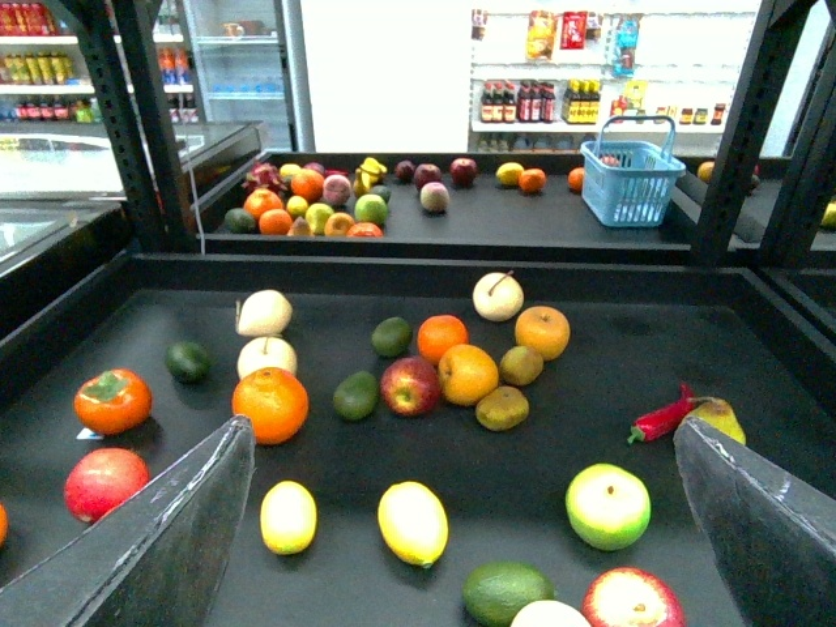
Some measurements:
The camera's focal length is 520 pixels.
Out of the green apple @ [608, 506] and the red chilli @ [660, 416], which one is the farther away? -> red chilli
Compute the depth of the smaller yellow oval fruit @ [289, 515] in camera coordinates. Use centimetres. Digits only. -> 53.3
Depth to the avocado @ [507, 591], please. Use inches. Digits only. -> 18.3
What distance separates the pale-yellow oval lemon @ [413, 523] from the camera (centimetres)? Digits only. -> 52.0
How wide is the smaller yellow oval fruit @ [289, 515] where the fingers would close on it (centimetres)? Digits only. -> 6.1
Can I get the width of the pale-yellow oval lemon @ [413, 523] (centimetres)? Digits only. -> 8.5
